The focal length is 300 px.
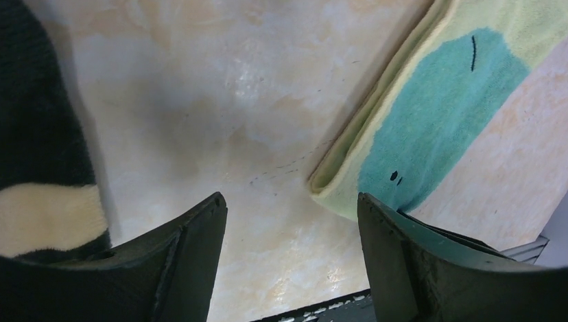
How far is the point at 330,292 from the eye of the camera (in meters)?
0.281

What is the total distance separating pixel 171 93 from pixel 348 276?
0.233 m

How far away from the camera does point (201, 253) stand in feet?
0.354

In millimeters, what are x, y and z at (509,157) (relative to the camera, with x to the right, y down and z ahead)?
(281, -4, 358)

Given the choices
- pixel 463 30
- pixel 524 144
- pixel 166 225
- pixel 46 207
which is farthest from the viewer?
pixel 524 144

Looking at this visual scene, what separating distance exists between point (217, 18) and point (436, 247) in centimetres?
12.7

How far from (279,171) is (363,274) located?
0.174 m

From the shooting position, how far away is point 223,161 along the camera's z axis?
167 millimetres

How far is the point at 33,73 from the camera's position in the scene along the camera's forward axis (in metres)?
0.101

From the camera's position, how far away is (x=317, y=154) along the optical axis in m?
0.199

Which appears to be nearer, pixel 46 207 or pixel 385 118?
pixel 46 207

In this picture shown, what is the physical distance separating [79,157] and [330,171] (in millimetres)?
140

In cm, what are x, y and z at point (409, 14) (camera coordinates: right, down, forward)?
(8.1, -9.4, 18.8)

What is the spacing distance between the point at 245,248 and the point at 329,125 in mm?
100

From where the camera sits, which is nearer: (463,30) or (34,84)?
(34,84)

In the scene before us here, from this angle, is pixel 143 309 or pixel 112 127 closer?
pixel 143 309

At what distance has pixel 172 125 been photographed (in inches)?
5.72

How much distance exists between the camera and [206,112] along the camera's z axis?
151mm

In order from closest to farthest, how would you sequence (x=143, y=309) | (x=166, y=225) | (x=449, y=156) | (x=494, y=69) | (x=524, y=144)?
(x=143, y=309) < (x=166, y=225) < (x=494, y=69) < (x=449, y=156) < (x=524, y=144)

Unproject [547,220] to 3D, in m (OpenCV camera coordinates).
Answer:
(0.533, 0.121, 0.581)

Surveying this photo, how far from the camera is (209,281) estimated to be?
4.73 inches

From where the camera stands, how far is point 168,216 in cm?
16.5
